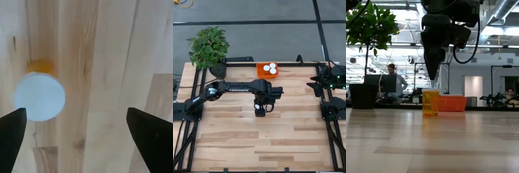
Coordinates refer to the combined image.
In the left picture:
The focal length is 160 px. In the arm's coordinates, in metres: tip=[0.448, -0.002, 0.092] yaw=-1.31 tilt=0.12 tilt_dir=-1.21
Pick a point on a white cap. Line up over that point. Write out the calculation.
White cap: pixel (39, 96)
Spot straight below the gripper: (63, 78)
Offset right in the image: about -0.029 m
Offset up in the image: about 0.004 m
Image right, in the arm's axes = (cos(yaw), sin(yaw)) = (cos(-1.31), sin(-1.31)) = (0.258, -0.966)
Image up, in the arm's axes = (-sin(yaw), cos(yaw)) = (0.966, 0.258)
Move = offset right * image right + offset up * image up = -0.029 * (0.258, -0.966) + 0.004 * (0.966, 0.258) = (-0.004, 0.029) m
Target = tip + move = (0.448, -0.002) + (-0.004, 0.029) = (0.444, 0.027) m
Length of the move = sqrt((-0.004)^2 + 0.029^2) = 0.029 m
Lined up before moving (within 0.02 m)? 0.029 >= 0.02, so no
